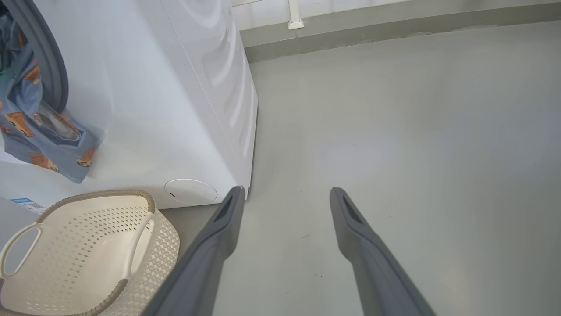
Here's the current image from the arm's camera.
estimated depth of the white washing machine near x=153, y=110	29.1 centimeters
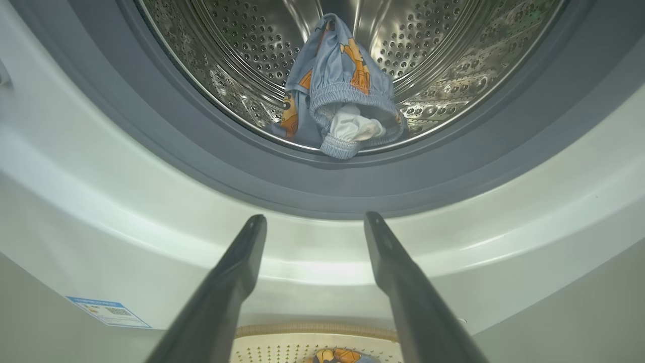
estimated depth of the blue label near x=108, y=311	28.6 centimeters
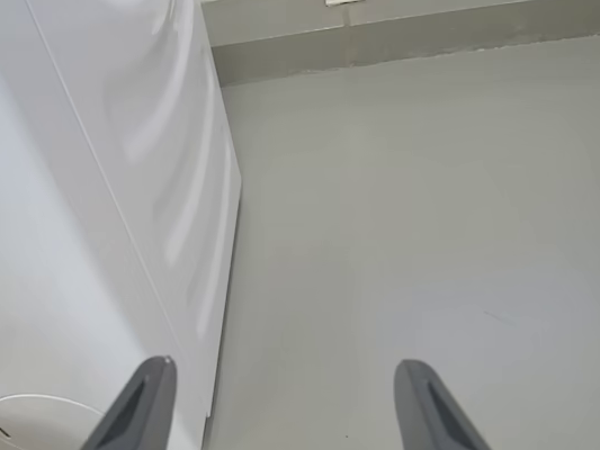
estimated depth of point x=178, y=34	49.2 centimeters
